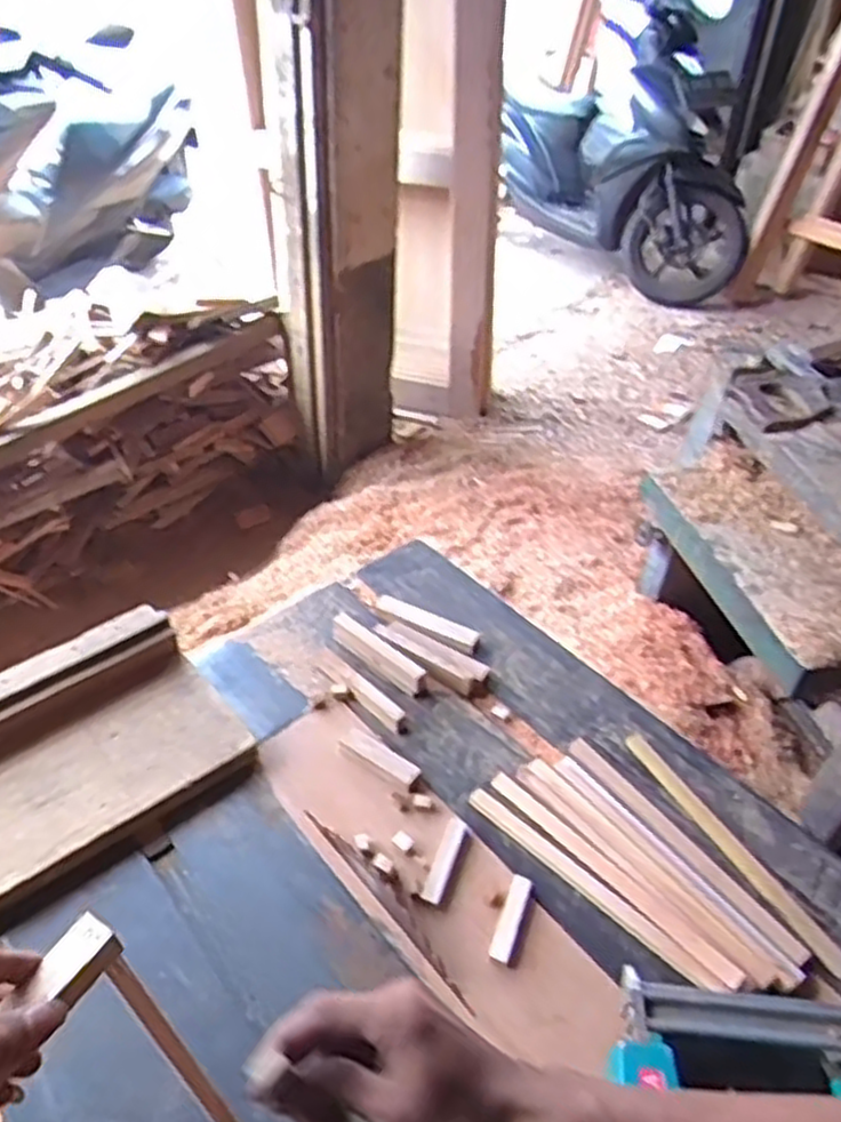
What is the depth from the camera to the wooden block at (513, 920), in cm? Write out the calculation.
Edges: (524, 877), (497, 963)
True size across the line of sight ~ 8.1 cm
Apparent size = sqrt((524 - 497)**2 + (963 - 877)**2) = 90 px
Focal length ~ 840 px
Depth = focal length * true size / apparent size = 840 * 8.1 / 90 = 75.6 cm
